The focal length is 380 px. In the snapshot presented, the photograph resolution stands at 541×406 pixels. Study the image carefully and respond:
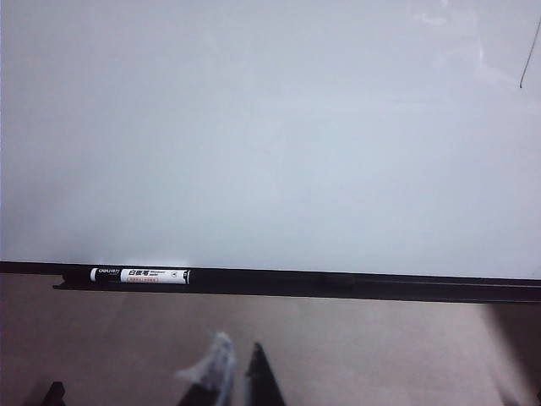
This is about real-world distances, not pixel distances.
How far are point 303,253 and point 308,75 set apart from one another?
19.8 cm

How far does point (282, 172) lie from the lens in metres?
0.390

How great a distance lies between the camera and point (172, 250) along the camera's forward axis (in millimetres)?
444

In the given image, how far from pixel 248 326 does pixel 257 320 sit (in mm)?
37

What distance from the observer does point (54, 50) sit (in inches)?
13.12

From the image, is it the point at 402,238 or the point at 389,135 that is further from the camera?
the point at 402,238

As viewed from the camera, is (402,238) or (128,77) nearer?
(128,77)

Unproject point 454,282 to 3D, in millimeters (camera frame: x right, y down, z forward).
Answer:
(207, 91, 451)

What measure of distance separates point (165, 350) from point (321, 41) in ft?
3.699

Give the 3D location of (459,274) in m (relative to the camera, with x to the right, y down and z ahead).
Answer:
(0.212, 0.082, 0.450)

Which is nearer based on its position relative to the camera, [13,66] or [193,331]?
[13,66]

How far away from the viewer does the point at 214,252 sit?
0.443 metres

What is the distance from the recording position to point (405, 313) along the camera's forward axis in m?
1.345

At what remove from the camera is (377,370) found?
115.0 cm

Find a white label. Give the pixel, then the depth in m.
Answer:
[139, 275], 0.441 m

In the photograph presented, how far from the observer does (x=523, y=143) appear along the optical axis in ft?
1.202

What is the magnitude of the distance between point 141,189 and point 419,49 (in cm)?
29.8

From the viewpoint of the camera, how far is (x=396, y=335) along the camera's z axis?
4.143ft
